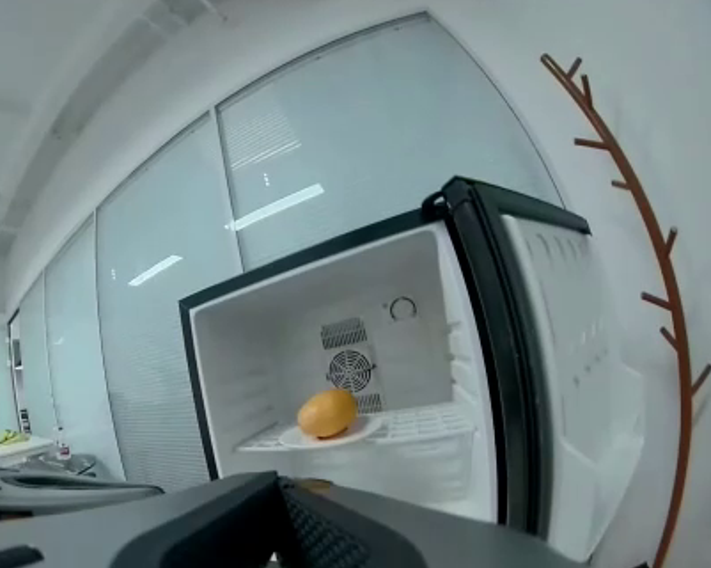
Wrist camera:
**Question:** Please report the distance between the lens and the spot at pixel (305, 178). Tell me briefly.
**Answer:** Along the camera's viewing axis, the spot at pixel (305, 178) is 93.2 centimetres out.

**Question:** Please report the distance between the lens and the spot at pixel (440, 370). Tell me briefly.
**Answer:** Along the camera's viewing axis, the spot at pixel (440, 370) is 46.5 centimetres out.

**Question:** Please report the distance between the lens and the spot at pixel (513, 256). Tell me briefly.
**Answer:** Along the camera's viewing axis, the spot at pixel (513, 256) is 25.8 centimetres out.

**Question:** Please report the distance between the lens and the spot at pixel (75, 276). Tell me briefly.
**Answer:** Along the camera's viewing axis, the spot at pixel (75, 276) is 124.5 centimetres out.

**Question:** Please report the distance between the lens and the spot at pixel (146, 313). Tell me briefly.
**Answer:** Along the camera's viewing axis, the spot at pixel (146, 313) is 100.9 centimetres out.

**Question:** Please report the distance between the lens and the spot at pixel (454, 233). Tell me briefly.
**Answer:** Along the camera's viewing axis, the spot at pixel (454, 233) is 29.3 centimetres out.

